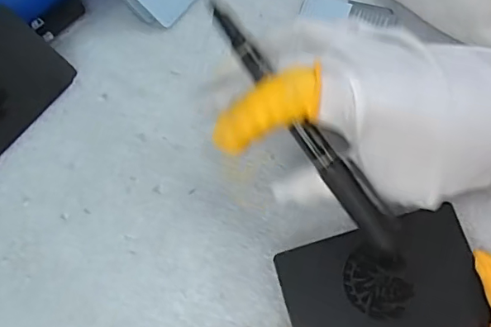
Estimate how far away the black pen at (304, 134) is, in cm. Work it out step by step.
Opposite edges: (210, 3), (395, 248)
Physical span across the line of sight ~ 13.2 cm
Apparent span = sqrt((395 - 210)**2 + (248 - 3)**2) = 307 px
Focal length ~ 520 px
Distance = focal length * physical span / apparent span = 520 * 13.2 / 307 = 22.4 cm
